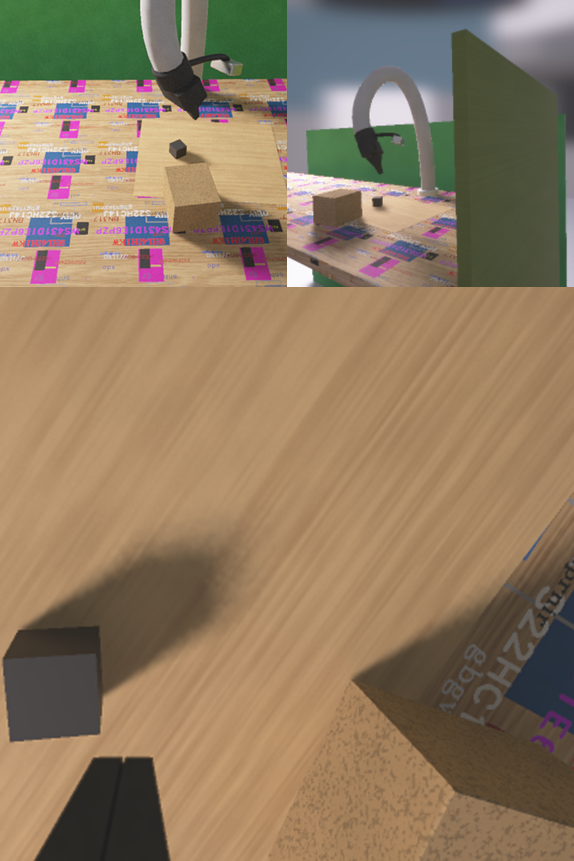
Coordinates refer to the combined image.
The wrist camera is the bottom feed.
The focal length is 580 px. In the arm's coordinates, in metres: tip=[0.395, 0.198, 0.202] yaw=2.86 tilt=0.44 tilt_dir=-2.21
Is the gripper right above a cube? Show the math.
Cube: pixel (53, 683)
Where the gripper would land: (125, 602)
Offset right in the image ≈ -0.025 m
Offset up in the image ≈ -0.019 m
Image right, in the arm's axes = (cos(yaw), sin(yaw)) = (cos(2.86), sin(2.86)) = (-0.961, 0.278)
Image up, in the arm's axes = (-sin(yaw), cos(yaw)) = (-0.278, -0.961)
Move = offset right * image right + offset up * image up = -0.025 * (-0.961, 0.278) + (-0.019) * (-0.278, -0.961) = (0.029, 0.011) m
Goal = tip + move = (0.395, 0.198) + (0.029, 0.011) = (0.424, 0.209) m
Length of the move = sqrt(0.029^2 + 0.011^2) = 0.031 m
Lined up (within 0.02 m)? 0.031 >= 0.02, so no
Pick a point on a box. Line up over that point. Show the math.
Box: pixel (450, 795)
Where the gripper would land: (125, 602)
Offset right in the image ≈ 0.094 m
Offset up in the image ≈ -0.040 m
Image right, in the arm's axes = (cos(yaw), sin(yaw)) = (cos(2.86), sin(2.86)) = (-0.961, 0.278)
Image up, in the arm's axes = (-sin(yaw), cos(yaw)) = (-0.278, -0.961)
Move = offset right * image right + offset up * image up = 0.094 * (-0.961, 0.278) + (-0.040) * (-0.278, -0.961) = (-0.079, 0.065) m
Goal = tip + move = (0.395, 0.198) + (-0.079, 0.065) = (0.316, 0.263) m
Length of the move = sqrt((-0.079)^2 + 0.065^2) = 0.102 m
Lined up to begin with (within 0.02 m)? 0.102 >= 0.02, so no
